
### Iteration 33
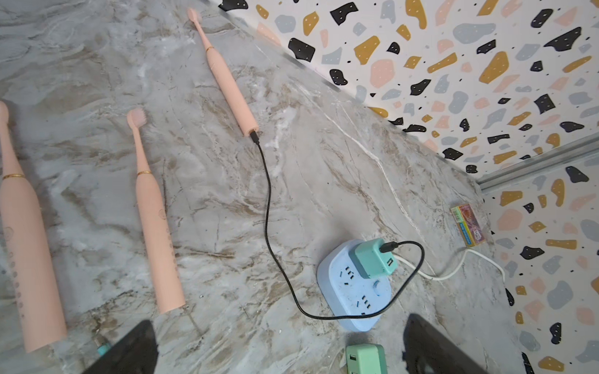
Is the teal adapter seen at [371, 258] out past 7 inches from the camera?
Yes
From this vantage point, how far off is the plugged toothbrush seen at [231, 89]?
That's 13.8 inches.
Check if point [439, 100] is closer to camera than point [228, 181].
No
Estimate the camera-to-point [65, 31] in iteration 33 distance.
Point [65, 31] in iteration 33 sits about 10.5 inches away.
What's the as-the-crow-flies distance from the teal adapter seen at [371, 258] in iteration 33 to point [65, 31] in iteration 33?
Around 17.7 inches, point to point.

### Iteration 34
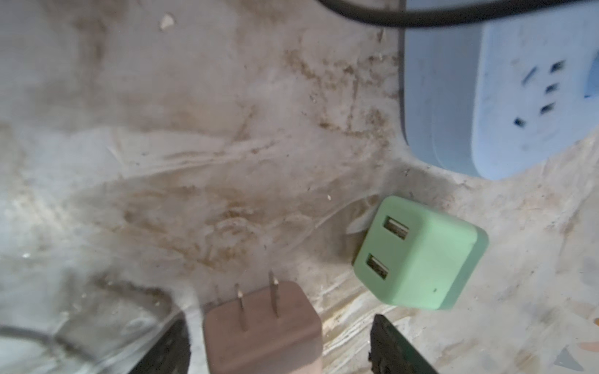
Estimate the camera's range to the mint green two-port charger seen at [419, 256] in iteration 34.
Roughly 3.9 inches from the viewpoint.
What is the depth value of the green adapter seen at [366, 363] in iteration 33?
Close to 12.1 inches.
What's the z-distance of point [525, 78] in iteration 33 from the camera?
I'd estimate 21.1 inches.
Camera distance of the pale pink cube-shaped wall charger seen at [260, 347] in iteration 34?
I'd say 2.9 inches.
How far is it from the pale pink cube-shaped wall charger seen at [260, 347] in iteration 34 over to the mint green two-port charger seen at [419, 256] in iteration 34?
The distance is about 2.6 inches.
